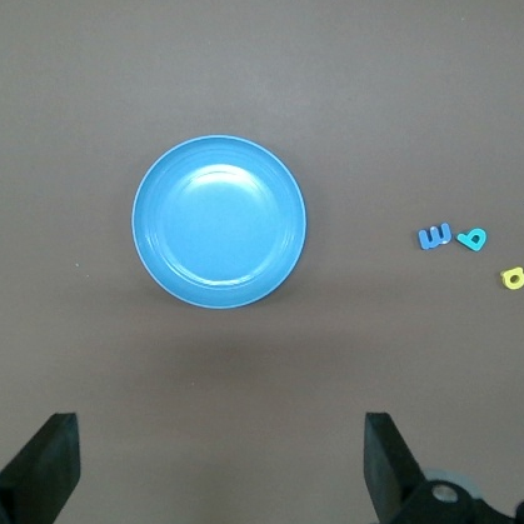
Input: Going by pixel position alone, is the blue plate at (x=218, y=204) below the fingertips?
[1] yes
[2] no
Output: 2
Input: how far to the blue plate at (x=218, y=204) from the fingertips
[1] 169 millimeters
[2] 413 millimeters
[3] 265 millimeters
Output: 2
